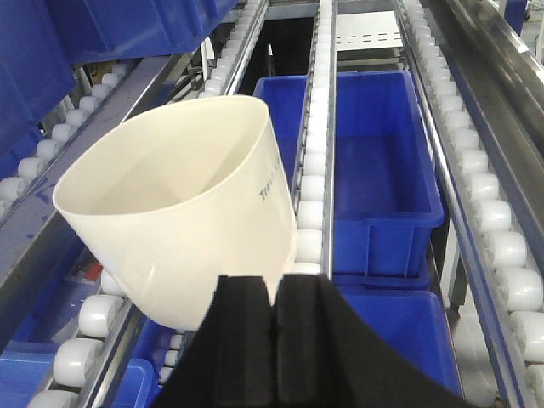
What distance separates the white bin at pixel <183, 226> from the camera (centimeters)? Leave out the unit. 22.4
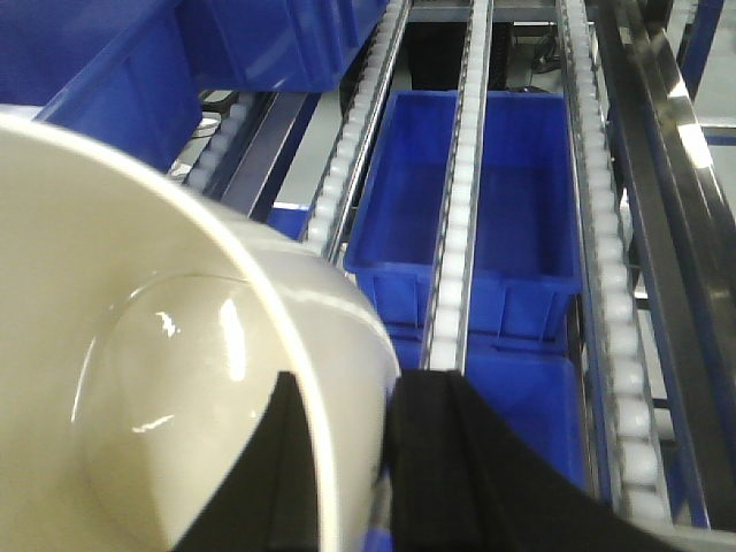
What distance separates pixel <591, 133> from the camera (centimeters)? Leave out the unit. 67.8
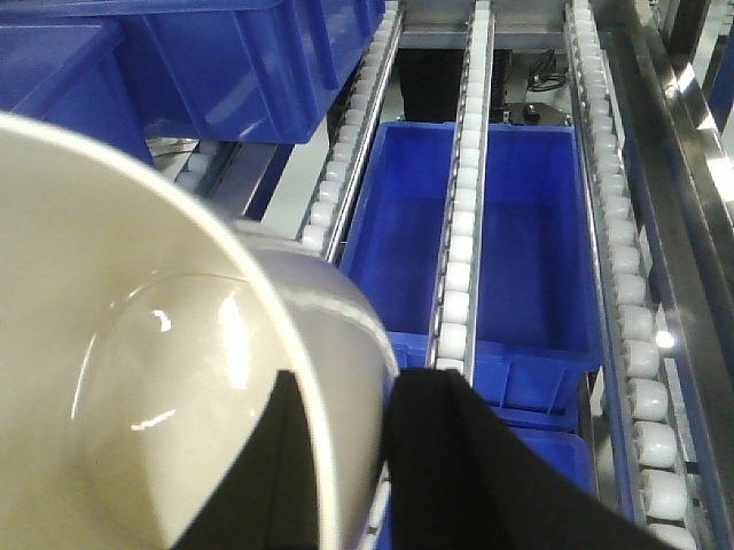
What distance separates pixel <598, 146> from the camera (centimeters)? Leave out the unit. 63.0
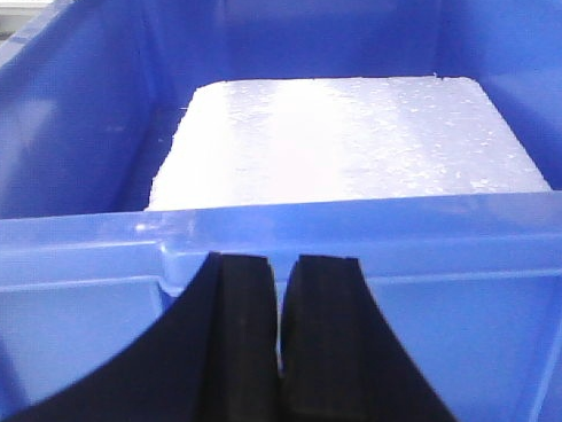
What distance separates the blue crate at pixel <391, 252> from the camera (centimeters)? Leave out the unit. 15.3
